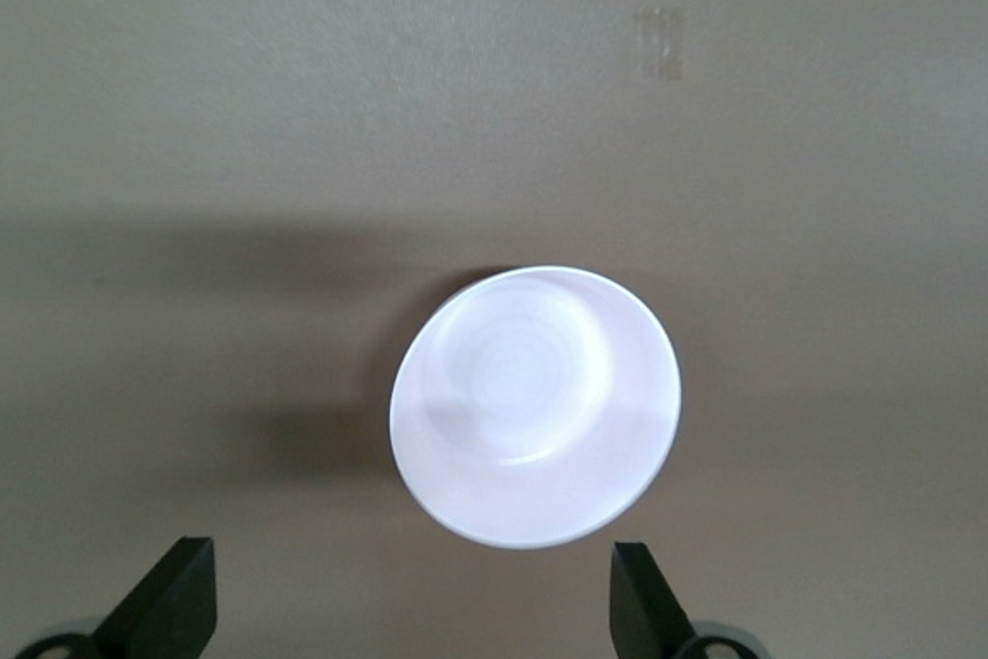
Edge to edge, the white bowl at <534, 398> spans 128mm.
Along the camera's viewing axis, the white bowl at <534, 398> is 317mm out.
